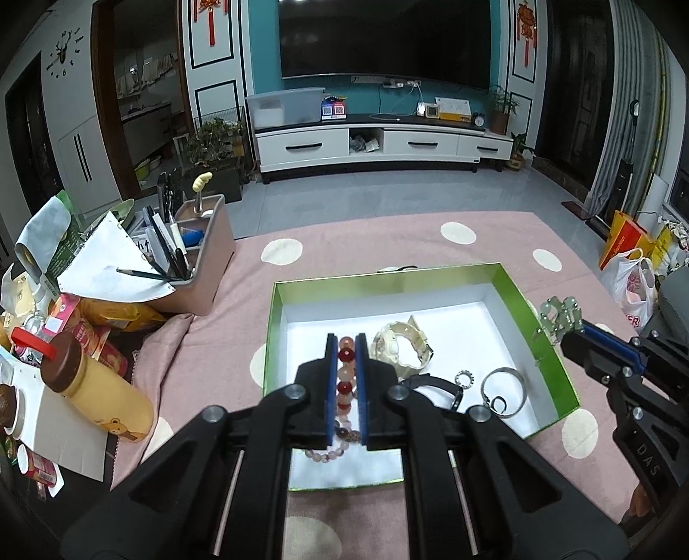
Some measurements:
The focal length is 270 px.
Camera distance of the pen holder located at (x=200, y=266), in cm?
Maybe 31.5 centimeters.

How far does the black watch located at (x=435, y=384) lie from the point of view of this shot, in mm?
The depth is 247 millimeters.

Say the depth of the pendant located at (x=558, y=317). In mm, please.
Estimated at 120 millimeters.

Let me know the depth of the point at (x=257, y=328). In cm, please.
About 32.1 centimeters from the camera.

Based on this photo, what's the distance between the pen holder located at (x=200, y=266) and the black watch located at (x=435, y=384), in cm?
Best guess: 32.0 centimeters.

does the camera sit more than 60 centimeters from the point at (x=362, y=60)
yes

